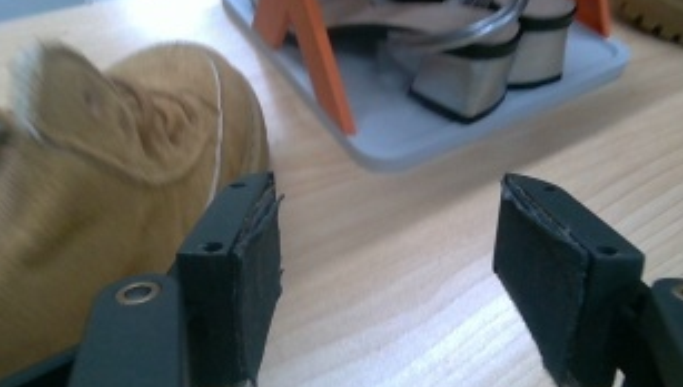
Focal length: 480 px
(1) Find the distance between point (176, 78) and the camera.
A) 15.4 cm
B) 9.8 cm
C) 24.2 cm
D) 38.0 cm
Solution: C
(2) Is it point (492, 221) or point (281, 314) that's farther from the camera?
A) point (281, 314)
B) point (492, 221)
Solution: B
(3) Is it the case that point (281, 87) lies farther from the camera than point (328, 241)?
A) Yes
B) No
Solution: A
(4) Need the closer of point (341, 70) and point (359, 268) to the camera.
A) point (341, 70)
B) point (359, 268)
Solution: B
